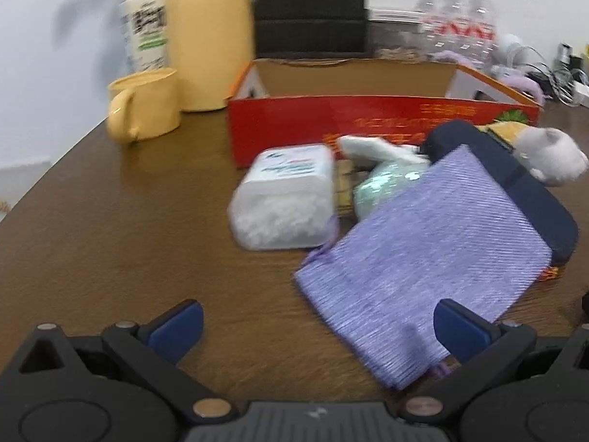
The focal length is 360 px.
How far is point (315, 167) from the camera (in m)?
0.240
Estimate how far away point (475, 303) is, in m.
0.187
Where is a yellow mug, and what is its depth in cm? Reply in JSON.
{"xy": [145, 100], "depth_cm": 39.8}
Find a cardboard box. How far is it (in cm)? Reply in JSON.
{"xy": [282, 102], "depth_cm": 30.7}
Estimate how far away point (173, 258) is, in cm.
23.5
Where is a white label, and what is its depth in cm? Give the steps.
Location: (279, 163)
Opposite edges: (251, 166), (331, 159)
Apparent size = sqrt((331 - 251)^2 + (166 - 159)^2) = 80 px
True size: about 5.7 cm
Depth = focal length * true size / apparent size = 360 * 5.7 / 80 = 25.6 cm
